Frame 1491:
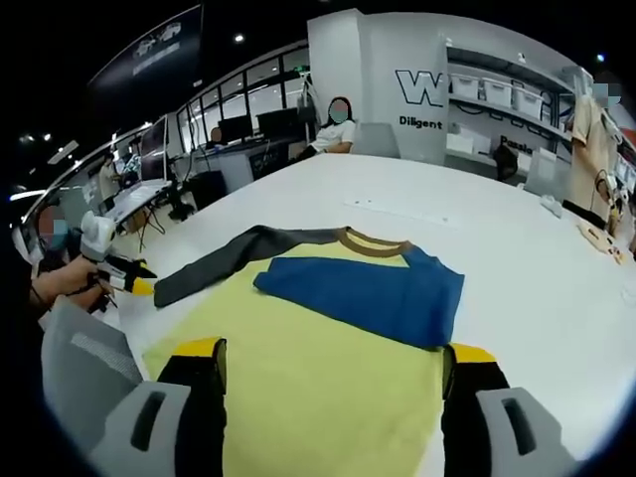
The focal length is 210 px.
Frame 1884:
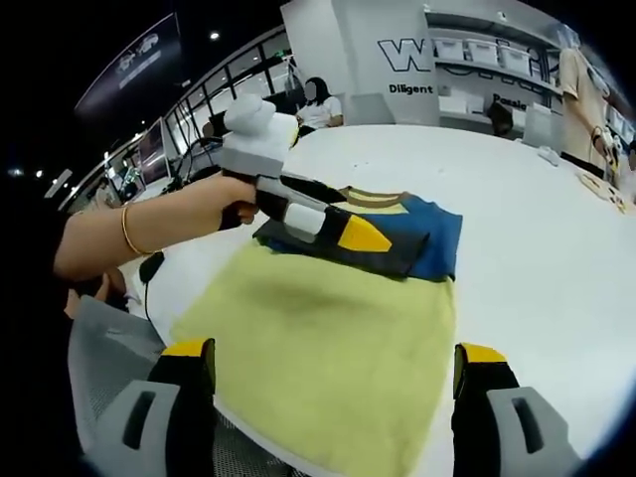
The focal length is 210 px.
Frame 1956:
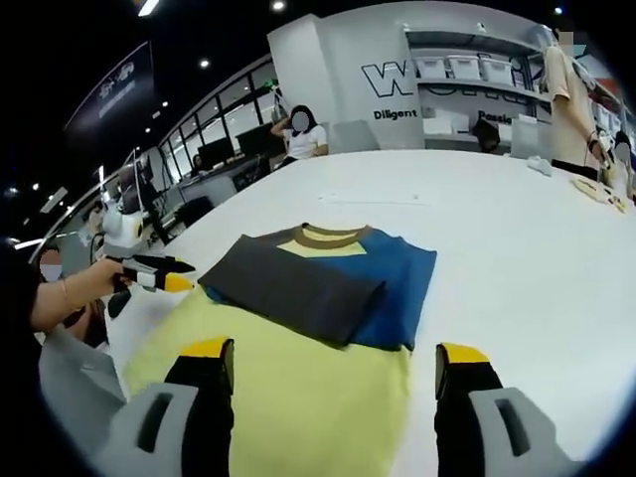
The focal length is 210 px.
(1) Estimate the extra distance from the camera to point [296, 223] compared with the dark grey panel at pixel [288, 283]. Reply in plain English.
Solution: Point [296, 223] sits 160 millimeters further back.
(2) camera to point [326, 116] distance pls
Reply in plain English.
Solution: Estimated at 2131 millimeters.
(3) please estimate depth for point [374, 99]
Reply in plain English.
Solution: Approximately 2026 millimeters.
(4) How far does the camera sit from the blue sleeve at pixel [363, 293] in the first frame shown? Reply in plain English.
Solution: Estimated at 282 millimeters.
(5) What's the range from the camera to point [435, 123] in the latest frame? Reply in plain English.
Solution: I'd say 1484 millimeters.
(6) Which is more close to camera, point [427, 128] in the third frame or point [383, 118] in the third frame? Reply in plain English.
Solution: Point [427, 128] in the third frame, it seems.
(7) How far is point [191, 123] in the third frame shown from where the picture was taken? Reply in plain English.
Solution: I'd say 3618 millimeters.
